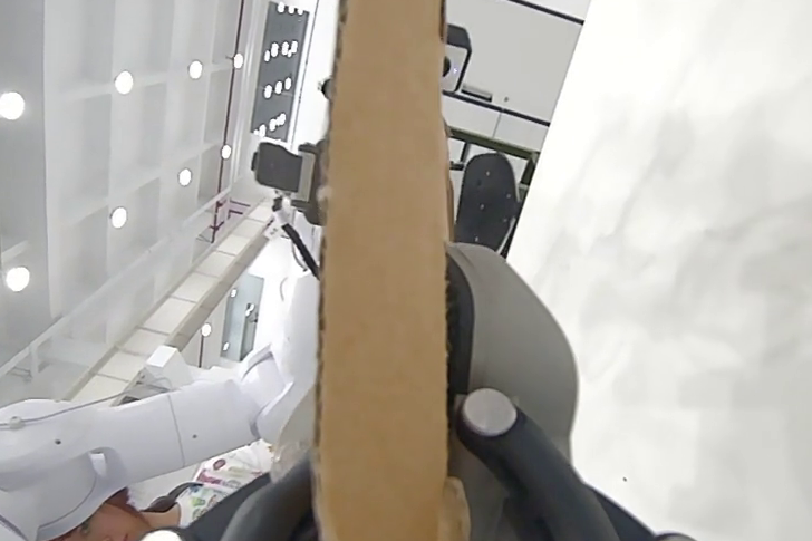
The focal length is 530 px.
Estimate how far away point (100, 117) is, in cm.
497.0
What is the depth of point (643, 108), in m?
0.411
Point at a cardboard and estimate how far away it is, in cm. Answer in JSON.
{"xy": [392, 512], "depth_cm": 7.3}
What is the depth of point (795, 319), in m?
0.219
